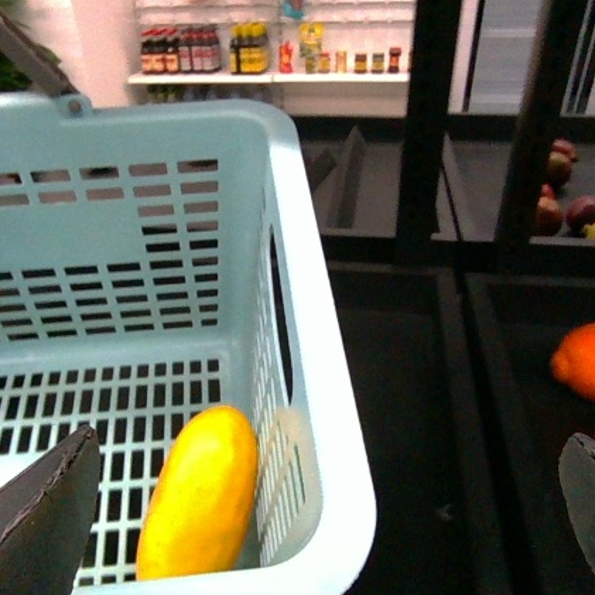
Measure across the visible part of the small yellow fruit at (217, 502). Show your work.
Physical size ≈ 5.1 cm
Edge pixels: (157, 485), (251, 512)
Size in pixels = √((251 - 157)² + (512 - 485)²) = 98 px
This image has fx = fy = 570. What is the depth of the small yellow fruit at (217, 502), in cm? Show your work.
Distance = focal length · physical size / size in pixels = 570 · 5.1 / 98 = 29.7 cm
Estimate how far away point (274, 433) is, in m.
0.275
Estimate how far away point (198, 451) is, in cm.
29.2
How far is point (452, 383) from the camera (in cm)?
56.0
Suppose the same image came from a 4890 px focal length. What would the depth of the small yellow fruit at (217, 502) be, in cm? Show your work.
Distance = focal length · physical size / size in pixels = 4890 · 5.1 / 98 = 254.5 cm
